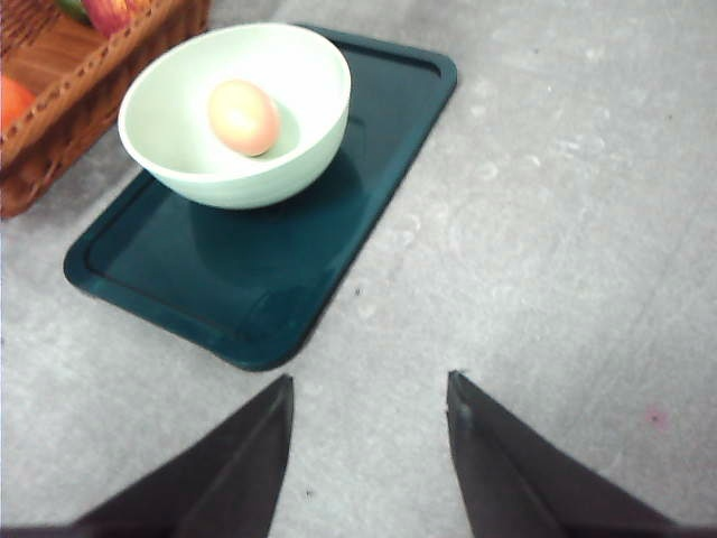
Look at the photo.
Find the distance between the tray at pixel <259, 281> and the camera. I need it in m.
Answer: The tray at pixel <259, 281> sits 0.291 metres from the camera.
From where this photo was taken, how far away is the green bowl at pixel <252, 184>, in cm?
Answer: The green bowl at pixel <252, 184> is at a depth of 26.8 centimetres.
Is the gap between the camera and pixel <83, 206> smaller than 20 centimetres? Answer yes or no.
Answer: No.
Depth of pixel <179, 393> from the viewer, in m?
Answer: The camera is separated from pixel <179, 393> by 0.263 metres.
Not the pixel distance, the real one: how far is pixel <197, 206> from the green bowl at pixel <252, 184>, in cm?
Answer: Measured in 3D, the distance from pixel <197, 206> to the green bowl at pixel <252, 184> is 7.7 centimetres.
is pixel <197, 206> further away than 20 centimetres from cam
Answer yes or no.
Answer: Yes.
